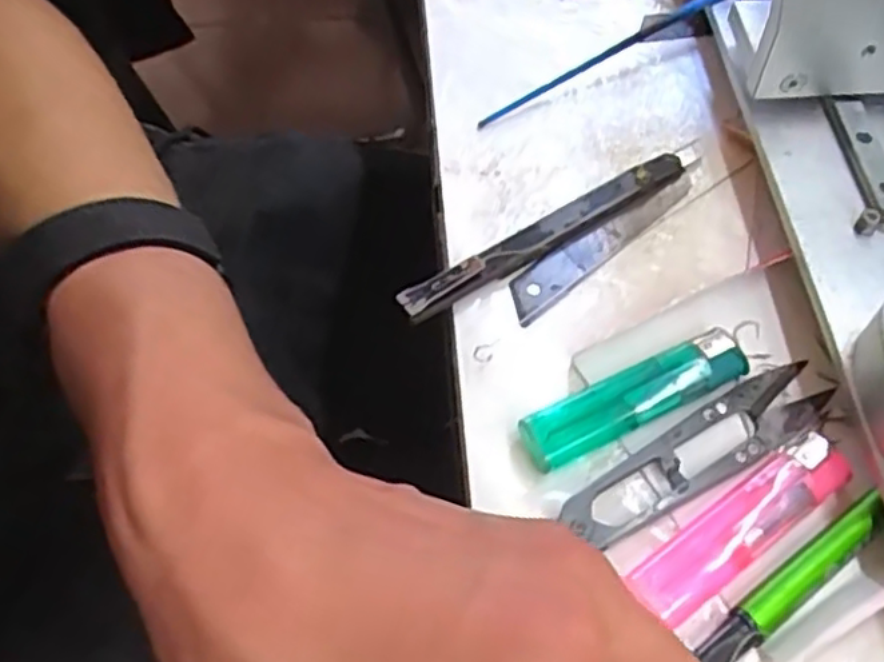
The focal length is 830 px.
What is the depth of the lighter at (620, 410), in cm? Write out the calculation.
Edges: (524, 452), (740, 348)
True span parallel to the image plane: about 7.8 cm
Span in pixels = sqrt((740 - 524)^2 + (452 - 348)^2) = 240 px
Distance = focal length * true span / span in pixels = 830 * 7.8 / 240 = 27.0 cm
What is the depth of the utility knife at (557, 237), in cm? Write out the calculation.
Edges: (403, 312), (683, 160)
True span parallel to the image plane: about 11.8 cm
Span in pixels = sqrt((683 - 403)^2 + (312 - 160)^2) = 319 px
Distance = focal length * true span / span in pixels = 830 * 11.8 / 319 = 30.7 cm
